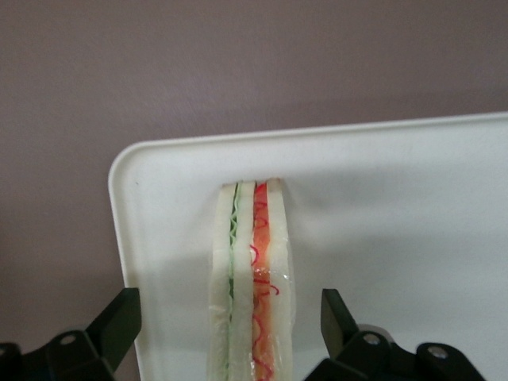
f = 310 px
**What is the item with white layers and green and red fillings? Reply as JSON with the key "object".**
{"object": "sandwich"}

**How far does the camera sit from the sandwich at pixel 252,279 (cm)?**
About 17.9 cm.

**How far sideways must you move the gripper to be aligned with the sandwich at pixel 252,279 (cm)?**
Roughly 1.0 cm to the right for the sandwich at pixel 252,279.

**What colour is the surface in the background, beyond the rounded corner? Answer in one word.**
Brown

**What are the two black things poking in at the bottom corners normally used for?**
They are gripper fingers, used for grasping and picking up objects.

